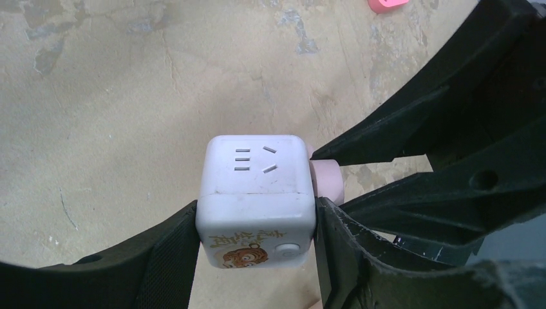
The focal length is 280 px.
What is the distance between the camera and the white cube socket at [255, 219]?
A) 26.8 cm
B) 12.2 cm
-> B
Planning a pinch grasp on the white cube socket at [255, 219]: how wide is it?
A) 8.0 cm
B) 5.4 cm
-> B
